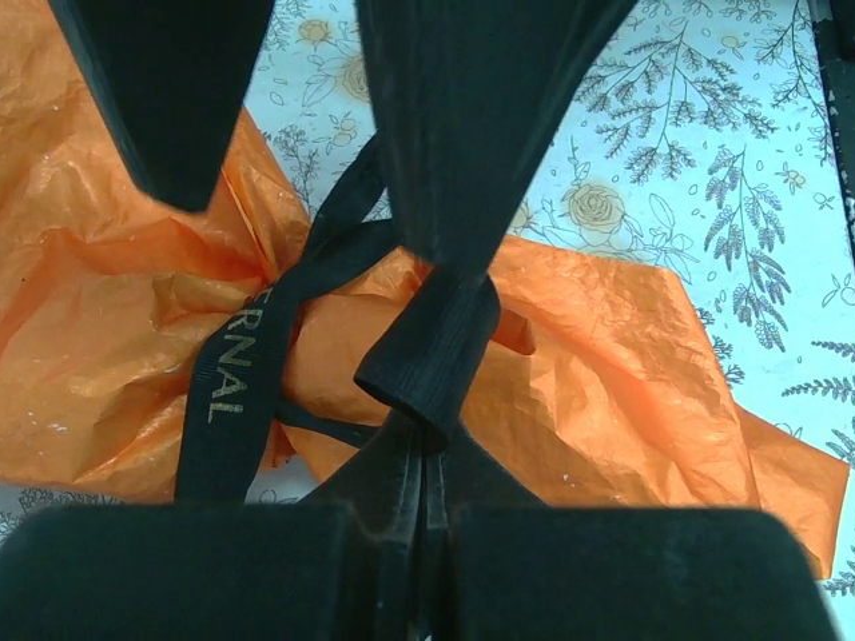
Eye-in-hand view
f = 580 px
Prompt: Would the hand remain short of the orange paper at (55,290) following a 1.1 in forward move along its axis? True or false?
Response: True

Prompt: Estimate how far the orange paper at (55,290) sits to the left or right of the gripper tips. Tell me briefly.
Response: Should be 4.6 in left.

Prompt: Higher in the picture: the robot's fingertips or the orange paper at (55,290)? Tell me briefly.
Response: The orange paper at (55,290) is higher in the picture.

